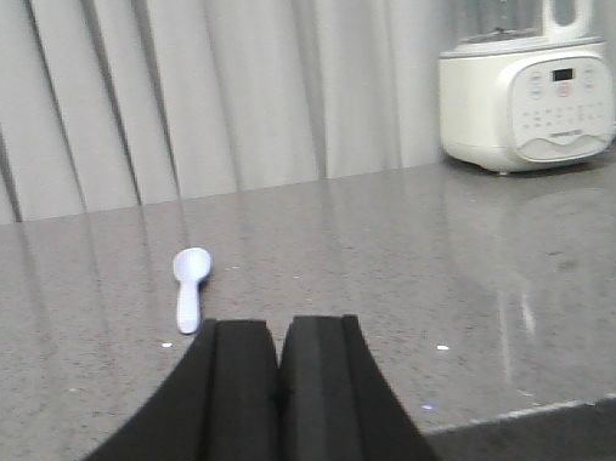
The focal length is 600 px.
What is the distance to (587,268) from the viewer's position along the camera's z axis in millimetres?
521

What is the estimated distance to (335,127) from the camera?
93.2cm

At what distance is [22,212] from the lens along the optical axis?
0.88 meters

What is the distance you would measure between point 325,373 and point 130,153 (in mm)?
845

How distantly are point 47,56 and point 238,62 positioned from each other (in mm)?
271

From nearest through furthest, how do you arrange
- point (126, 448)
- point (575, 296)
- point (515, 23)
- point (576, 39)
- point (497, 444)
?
point (126, 448)
point (497, 444)
point (575, 296)
point (576, 39)
point (515, 23)

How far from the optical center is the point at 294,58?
899mm

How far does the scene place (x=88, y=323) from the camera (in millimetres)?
517

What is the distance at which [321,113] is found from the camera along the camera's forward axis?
3.079 ft

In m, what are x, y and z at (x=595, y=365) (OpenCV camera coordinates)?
(0.176, 0.083, 0.386)

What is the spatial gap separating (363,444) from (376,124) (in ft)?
2.95

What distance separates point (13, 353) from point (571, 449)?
402 mm

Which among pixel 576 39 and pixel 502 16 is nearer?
pixel 576 39

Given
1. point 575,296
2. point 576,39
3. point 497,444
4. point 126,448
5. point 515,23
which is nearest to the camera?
point 126,448

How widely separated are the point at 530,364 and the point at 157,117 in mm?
655

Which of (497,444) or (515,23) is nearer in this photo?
(497,444)

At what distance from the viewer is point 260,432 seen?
8.4cm

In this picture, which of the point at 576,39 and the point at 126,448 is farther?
the point at 576,39

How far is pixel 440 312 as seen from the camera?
0.47 m

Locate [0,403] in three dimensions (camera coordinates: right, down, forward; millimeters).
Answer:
(-209, 118, 408)

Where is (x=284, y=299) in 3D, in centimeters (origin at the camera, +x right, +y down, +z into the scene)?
(-2.0, 6.0, 52.3)

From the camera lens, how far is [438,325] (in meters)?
0.45

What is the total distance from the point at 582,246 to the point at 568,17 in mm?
415
